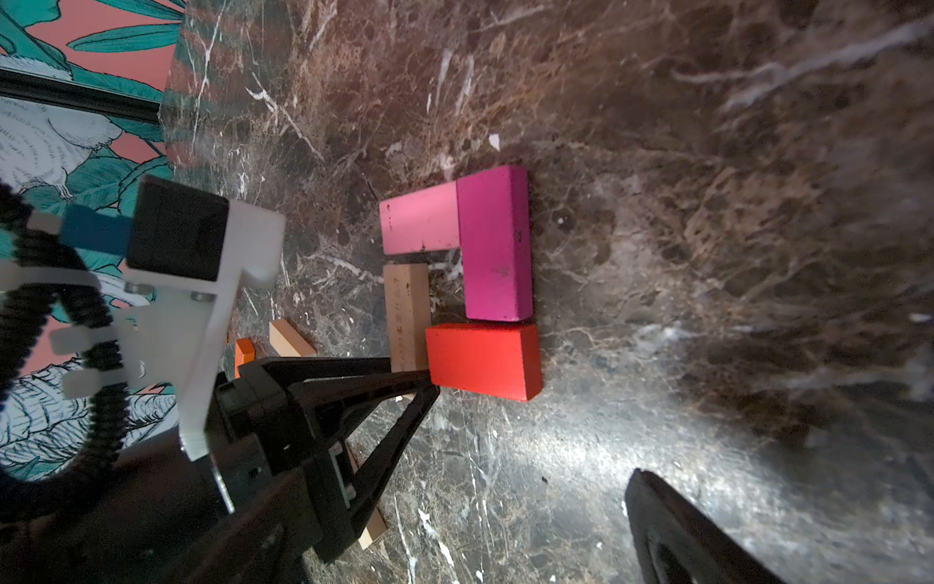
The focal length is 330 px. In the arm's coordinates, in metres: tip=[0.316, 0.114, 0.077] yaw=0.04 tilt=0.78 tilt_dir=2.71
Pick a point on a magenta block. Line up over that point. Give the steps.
Magenta block: pixel (491, 191)
Where the gripper would land: (565, 407)
Gap right in the image ≈ -0.029 m
Gap up in the image ≈ 0.086 m
Image right, in the arm's axes = (cos(yaw), sin(yaw)) = (cos(0.04), sin(0.04)) = (0.999, 0.040)
Image up, in the arm's axes = (-sin(yaw), cos(yaw)) = (-0.040, 0.999)
Move = gap right × image right + gap up × image up = -0.029 × (0.999, 0.040) + 0.086 × (-0.040, 0.999) = (-0.032, 0.085) m
Target = tip + move = (0.316, 0.114) + (-0.032, 0.085) = (0.284, 0.199) m
Length of the move = √((-0.032)² + 0.085²) = 0.091 m
Lined up before moving (within 0.02 m)? 0.091 ≥ 0.02, so no
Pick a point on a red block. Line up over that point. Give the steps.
Red block: pixel (484, 357)
Where the gripper would land: (565, 407)
Gap right in the image ≈ -0.032 m
Gap up in the image ≈ 0.017 m
Image right, in the arm's axes = (cos(yaw), sin(yaw)) = (cos(0.04), sin(0.04)) = (0.999, 0.040)
Image up, in the arm's axes = (-sin(yaw), cos(yaw)) = (-0.040, 0.999)
Move = gap right × image right + gap up × image up = -0.032 × (0.999, 0.040) + 0.017 × (-0.040, 0.999) = (-0.033, 0.016) m
Target = tip + move = (0.316, 0.114) + (-0.033, 0.016) = (0.283, 0.130) m
Length of the move = √((-0.033)² + 0.016²) = 0.037 m
Lined up before moving (within 0.02 m)? 0.037 ≥ 0.02, so no
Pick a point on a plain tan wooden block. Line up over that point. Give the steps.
Plain tan wooden block: pixel (287, 341)
Where the gripper would land: (565, 407)
Gap right in the image ≈ -0.271 m
Gap up in the image ≈ -0.018 m, after correcting for the viewing angle (in raw pixels, the point is above the landing spot)
Image right, in the arm's axes = (cos(yaw), sin(yaw)) = (cos(0.04), sin(0.04)) = (0.999, 0.040)
Image up, in the arm's axes = (-sin(yaw), cos(yaw)) = (-0.040, 0.999)
Move = gap right × image right + gap up × image up = -0.271 × (0.999, 0.040) + (-0.018) × (-0.040, 0.999) = (-0.270, -0.029) m
Target = tip + move = (0.316, 0.114) + (-0.270, -0.029) = (0.046, 0.085) m
Length of the move = √((-0.270)² + (-0.029)²) = 0.272 m
Lined up before moving (within 0.02 m)? 0.272 ≥ 0.02, so no
